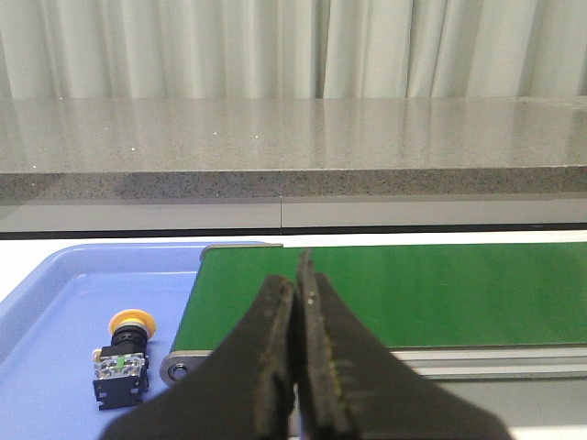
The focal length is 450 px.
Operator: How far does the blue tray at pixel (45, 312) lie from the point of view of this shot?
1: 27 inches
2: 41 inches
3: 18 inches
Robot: 3: 18 inches
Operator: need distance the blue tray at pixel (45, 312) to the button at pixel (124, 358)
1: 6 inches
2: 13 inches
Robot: 1: 6 inches
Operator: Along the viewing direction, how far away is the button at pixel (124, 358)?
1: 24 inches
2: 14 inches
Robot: 2: 14 inches
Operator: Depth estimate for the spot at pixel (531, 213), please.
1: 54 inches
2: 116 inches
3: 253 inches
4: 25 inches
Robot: 4: 25 inches
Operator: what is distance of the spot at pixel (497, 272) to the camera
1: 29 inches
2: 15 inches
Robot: 2: 15 inches
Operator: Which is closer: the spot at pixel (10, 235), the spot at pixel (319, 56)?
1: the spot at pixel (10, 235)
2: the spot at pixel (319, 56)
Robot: 1: the spot at pixel (10, 235)
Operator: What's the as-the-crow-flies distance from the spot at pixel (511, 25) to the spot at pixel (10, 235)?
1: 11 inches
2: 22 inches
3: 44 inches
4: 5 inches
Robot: 3: 44 inches
